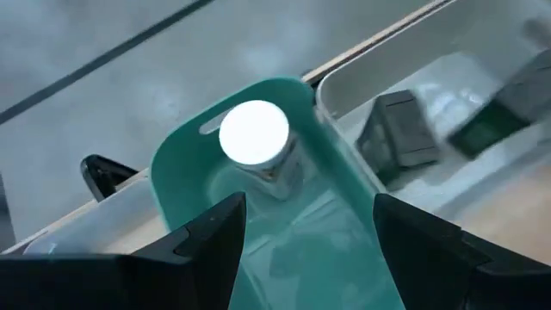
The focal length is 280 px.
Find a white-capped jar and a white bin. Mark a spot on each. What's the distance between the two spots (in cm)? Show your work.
White-capped jar: pixel (256, 142), depth: about 17.8 cm
White bin: pixel (482, 52), depth: about 27.2 cm
Difference across the image: about 23.5 cm
Depth difference = 27.2 - 17.8 = 9.4 cm
Straight-line distance = sqrt(difference across the image^2 + depth difference^2) = sqrt(23.5^2 + 9.4^2) = 25.3 cm
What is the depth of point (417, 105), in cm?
19.6
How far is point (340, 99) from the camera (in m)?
0.259
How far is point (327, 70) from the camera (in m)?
0.289
